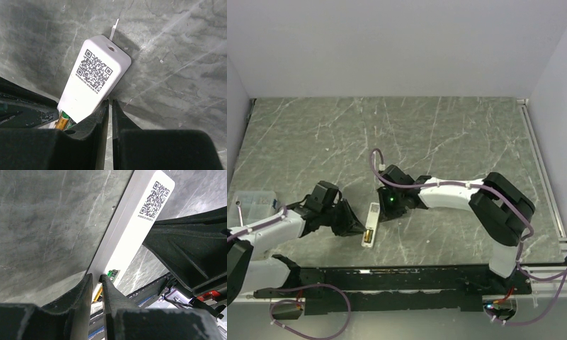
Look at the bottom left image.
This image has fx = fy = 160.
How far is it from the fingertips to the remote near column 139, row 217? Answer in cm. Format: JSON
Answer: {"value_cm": 6.5}
